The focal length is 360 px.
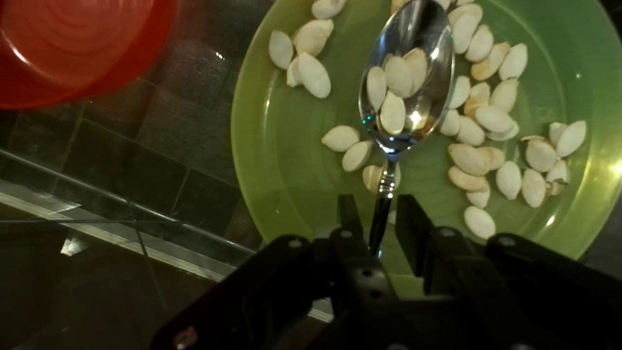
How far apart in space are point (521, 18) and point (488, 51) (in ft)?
0.077

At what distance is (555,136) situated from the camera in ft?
0.600

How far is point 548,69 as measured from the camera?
182mm

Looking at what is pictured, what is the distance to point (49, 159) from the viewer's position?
3.093 ft

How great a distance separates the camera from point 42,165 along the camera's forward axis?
3.096 feet

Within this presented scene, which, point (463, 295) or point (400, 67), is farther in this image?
point (400, 67)

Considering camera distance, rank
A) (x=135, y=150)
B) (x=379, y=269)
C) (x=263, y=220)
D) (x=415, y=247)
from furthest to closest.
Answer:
1. (x=135, y=150)
2. (x=263, y=220)
3. (x=415, y=247)
4. (x=379, y=269)

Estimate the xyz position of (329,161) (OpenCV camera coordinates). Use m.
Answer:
(0.008, -0.009, 0.189)

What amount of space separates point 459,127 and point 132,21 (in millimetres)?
175

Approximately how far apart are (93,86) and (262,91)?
72 mm

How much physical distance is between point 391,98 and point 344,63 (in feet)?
0.111

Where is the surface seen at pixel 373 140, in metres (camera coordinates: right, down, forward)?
(0.031, -0.019, 0.186)

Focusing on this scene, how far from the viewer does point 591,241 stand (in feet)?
0.585

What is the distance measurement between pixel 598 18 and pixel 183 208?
0.933 metres

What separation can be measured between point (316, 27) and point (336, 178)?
7.7cm

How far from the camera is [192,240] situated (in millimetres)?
952

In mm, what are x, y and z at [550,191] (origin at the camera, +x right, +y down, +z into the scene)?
(124, 7, 188)

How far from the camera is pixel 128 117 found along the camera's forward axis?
93.4 centimetres

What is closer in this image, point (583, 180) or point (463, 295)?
point (463, 295)

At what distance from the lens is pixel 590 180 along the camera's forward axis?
0.182 m

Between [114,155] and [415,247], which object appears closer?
[415,247]

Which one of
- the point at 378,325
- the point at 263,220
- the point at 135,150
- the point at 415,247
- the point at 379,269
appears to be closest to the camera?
the point at 378,325

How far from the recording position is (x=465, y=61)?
0.594 feet
